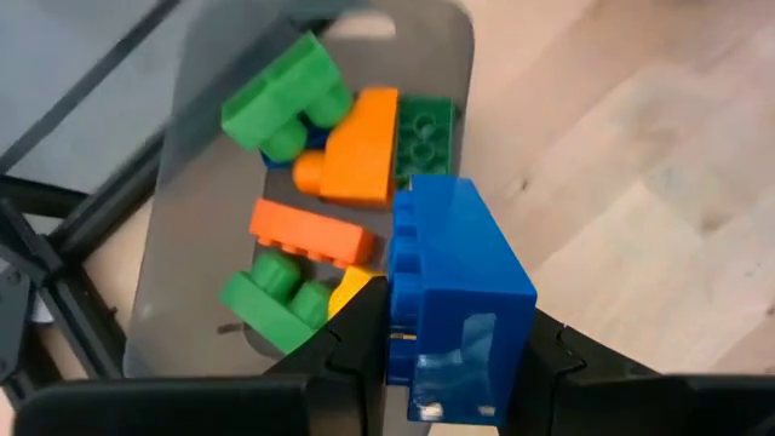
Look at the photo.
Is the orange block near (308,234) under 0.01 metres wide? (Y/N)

N.

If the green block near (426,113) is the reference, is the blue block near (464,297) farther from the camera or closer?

Closer.

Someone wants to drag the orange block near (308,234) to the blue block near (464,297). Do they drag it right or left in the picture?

Right.

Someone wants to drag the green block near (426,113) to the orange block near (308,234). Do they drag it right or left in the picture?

Left.

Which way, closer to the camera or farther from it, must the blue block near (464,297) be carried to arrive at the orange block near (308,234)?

Farther.

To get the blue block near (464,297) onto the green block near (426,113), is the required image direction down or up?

Up.

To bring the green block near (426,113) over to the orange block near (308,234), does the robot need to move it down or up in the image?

Down.

